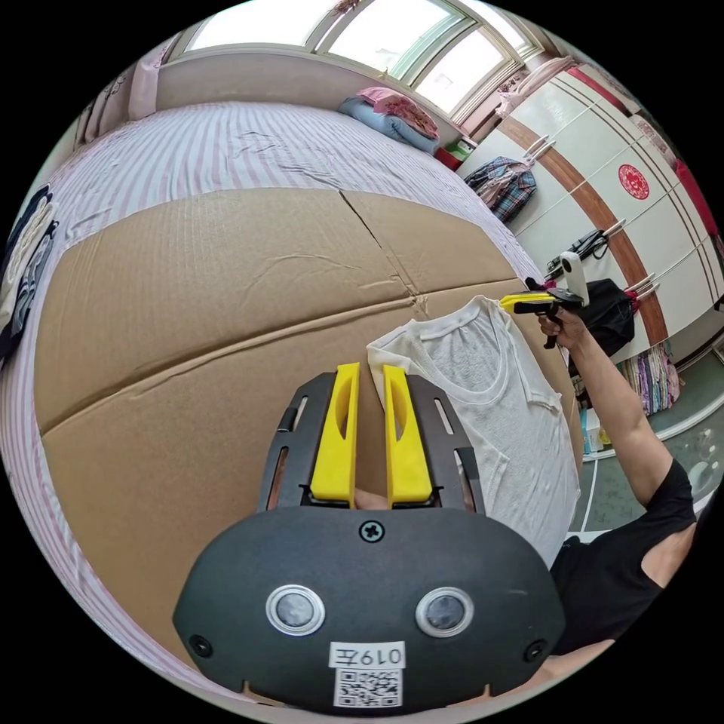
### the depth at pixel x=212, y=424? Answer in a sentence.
The range from the camera to pixel x=212, y=424 is 161 mm.

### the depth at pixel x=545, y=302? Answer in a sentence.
The range from the camera to pixel x=545, y=302 is 383 mm.

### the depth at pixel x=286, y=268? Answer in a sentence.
The range from the camera to pixel x=286, y=268 is 249 mm.

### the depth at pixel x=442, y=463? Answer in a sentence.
The range from the camera to pixel x=442, y=463 is 70 mm.

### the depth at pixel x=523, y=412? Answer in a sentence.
The range from the camera to pixel x=523, y=412 is 374 mm.

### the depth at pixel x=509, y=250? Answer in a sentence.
The range from the camera to pixel x=509, y=250 is 982 mm.

